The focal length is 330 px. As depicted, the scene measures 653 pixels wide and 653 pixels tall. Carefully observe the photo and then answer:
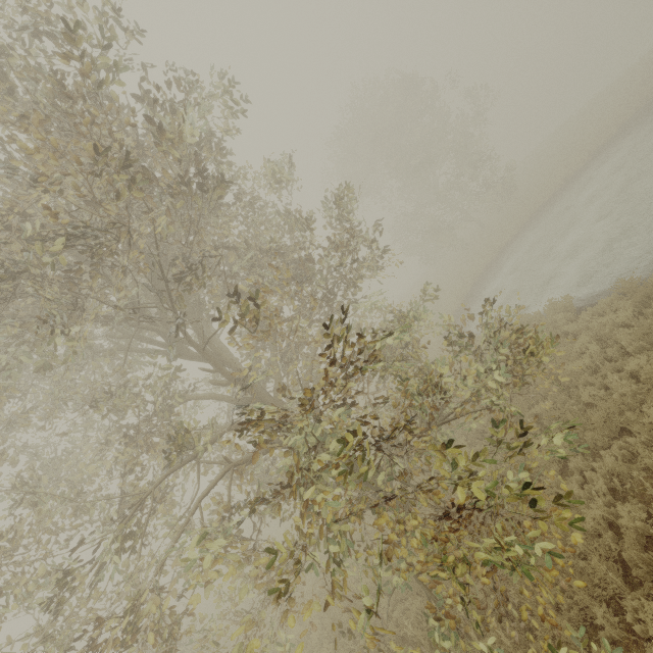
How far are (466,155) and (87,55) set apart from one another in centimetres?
3002

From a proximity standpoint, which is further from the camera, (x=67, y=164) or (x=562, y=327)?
(x=562, y=327)

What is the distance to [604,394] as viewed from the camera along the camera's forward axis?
26.3 ft

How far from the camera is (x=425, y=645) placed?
22.9 ft

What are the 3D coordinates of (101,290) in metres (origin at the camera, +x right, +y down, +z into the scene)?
(-3.60, -0.58, 5.22)

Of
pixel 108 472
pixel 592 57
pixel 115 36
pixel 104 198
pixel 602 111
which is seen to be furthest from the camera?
pixel 592 57

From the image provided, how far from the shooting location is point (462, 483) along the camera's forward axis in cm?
312

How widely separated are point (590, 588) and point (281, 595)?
242 inches

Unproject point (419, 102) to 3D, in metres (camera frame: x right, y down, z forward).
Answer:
(7.47, -17.91, 26.11)

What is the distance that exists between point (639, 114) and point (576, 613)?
28.7 m

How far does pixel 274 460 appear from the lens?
9508 millimetres

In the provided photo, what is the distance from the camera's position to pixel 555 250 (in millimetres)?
17328

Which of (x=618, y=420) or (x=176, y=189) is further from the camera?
(x=618, y=420)

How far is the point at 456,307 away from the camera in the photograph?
23.1 m

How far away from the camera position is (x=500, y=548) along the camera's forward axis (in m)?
3.17

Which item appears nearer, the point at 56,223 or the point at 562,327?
the point at 56,223

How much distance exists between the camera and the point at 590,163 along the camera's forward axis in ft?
72.3

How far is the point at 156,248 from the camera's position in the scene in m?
4.88

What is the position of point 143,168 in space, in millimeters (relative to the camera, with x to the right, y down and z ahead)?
(-2513, -2163, 4480)

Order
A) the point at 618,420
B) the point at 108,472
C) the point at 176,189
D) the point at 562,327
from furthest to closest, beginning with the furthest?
the point at 562,327 → the point at 618,420 → the point at 108,472 → the point at 176,189

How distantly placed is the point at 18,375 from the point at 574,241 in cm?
2154

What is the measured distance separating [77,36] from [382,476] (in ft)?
25.5
